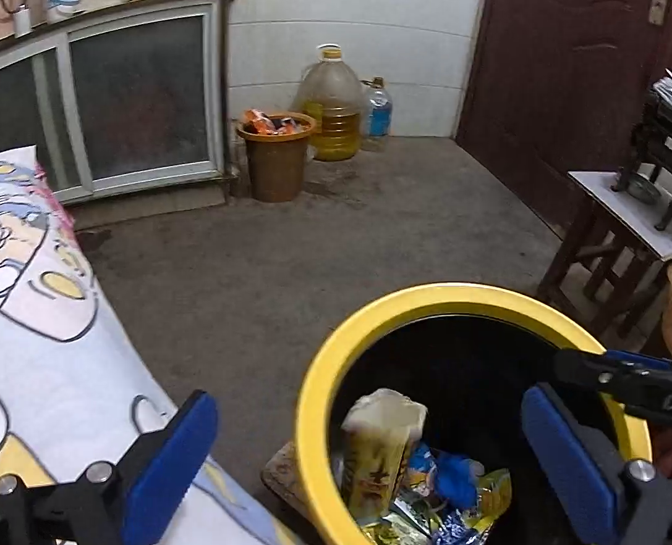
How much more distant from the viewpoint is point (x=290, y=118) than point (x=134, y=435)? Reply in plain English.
Point (x=290, y=118) is farther by 1.16 m.

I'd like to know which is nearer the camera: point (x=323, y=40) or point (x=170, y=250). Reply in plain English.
That's point (x=170, y=250).

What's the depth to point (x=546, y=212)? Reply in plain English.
1.38 m.

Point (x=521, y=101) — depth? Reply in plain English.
About 1.38 m.

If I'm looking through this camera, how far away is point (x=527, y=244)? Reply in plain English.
Estimated at 1.27 m.

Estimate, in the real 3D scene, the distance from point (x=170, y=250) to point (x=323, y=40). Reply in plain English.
I get 1.13 m.

